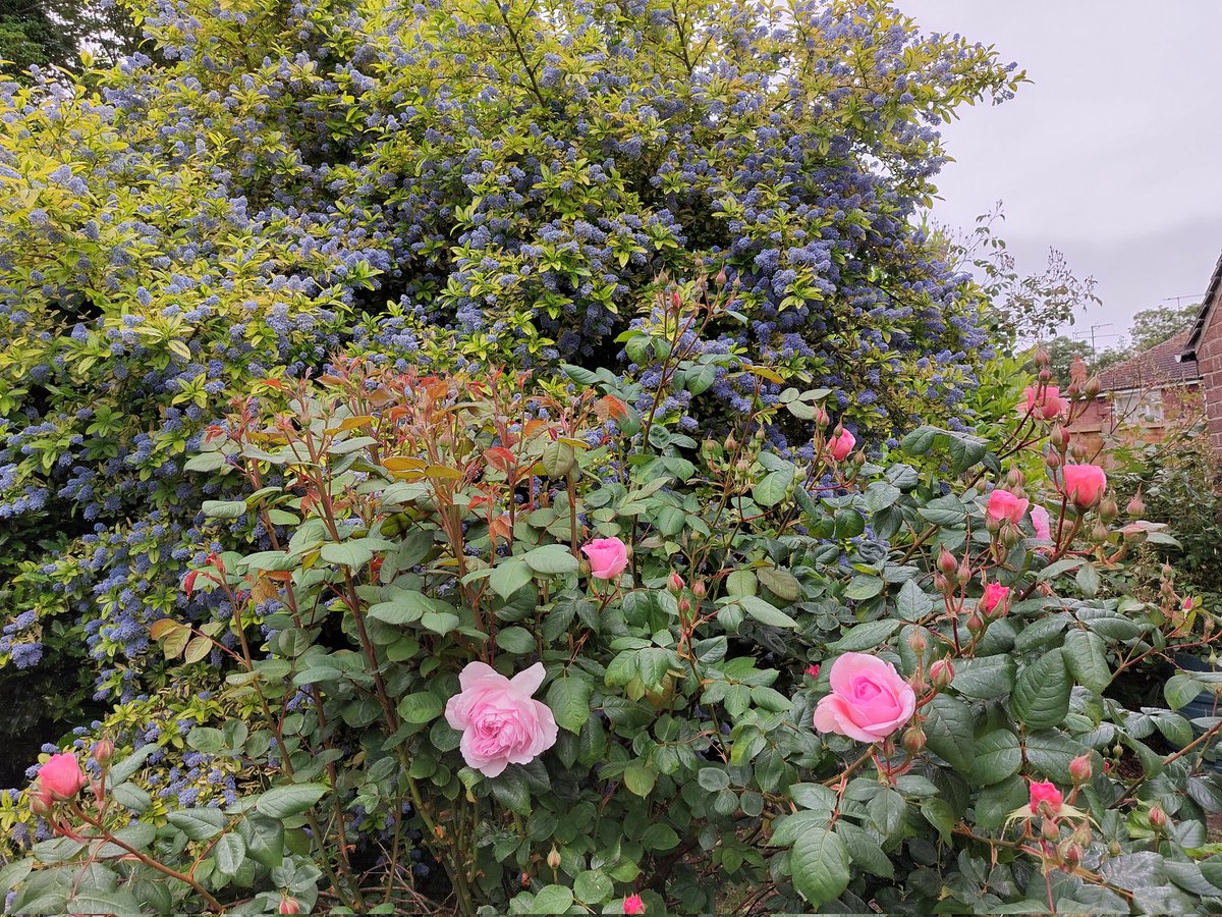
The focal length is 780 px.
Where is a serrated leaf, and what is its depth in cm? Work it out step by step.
Position in the image: (1043, 692)
Edges: (1031, 727), (1058, 647)
Apparent size = √((1058 − 1031)² + (727 − 647)²) = 84 px
Real size ≈ 6.2 cm
Distance from the camera = focal length × real size / apparent size = 780 × 6.2 / 84 = 57.6 cm
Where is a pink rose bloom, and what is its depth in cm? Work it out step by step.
Position in the image: (500, 717)
Edges: (469, 662), (525, 763)
Apparent size = √((525 − 469)² + (763 − 662)²) = 115 px
Real size ≈ 9.4 cm
Distance from the camera = focal length × real size / apparent size = 780 × 9.4 / 115 = 63.8 cm
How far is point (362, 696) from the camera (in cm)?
72.7
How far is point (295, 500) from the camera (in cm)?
76.3
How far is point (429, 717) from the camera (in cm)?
65.2
